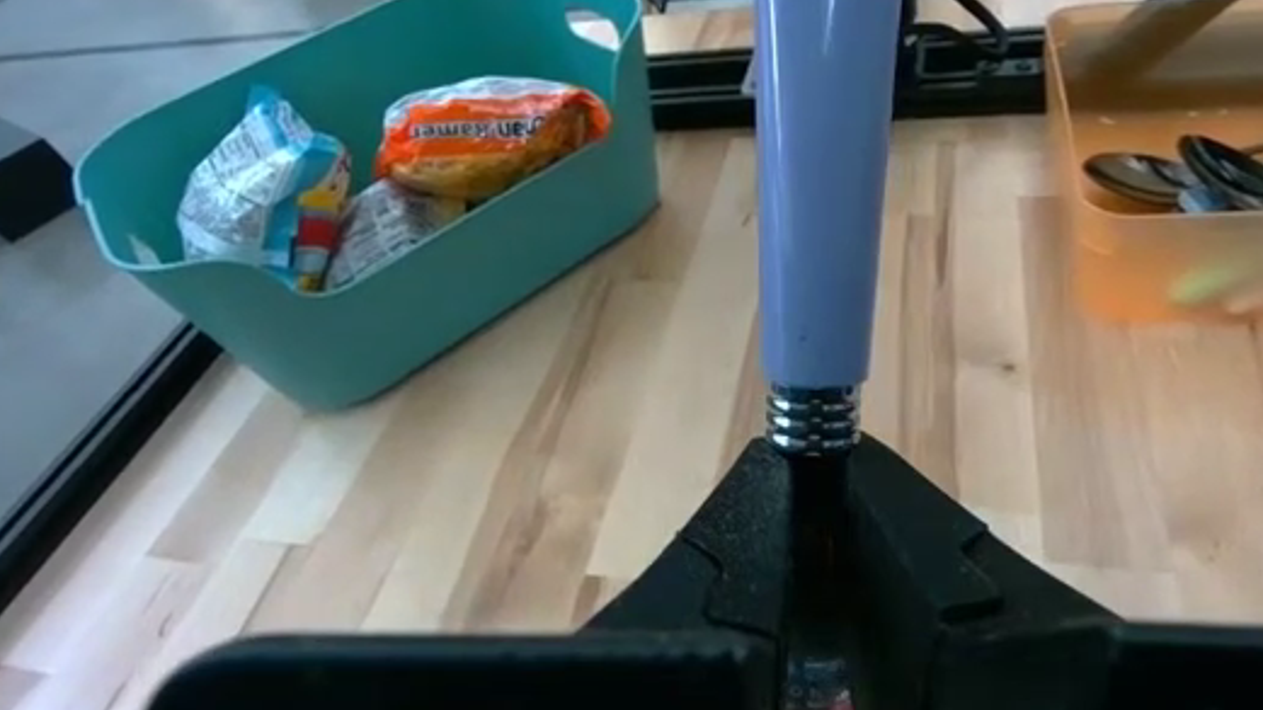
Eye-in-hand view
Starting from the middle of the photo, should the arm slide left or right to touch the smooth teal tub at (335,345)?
Left
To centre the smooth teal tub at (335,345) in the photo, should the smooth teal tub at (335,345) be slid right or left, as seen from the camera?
Right
